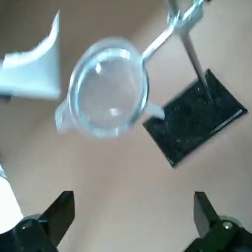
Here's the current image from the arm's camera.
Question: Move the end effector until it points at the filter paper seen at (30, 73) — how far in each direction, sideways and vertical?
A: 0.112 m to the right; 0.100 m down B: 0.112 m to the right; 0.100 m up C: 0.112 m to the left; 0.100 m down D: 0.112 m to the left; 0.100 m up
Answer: D

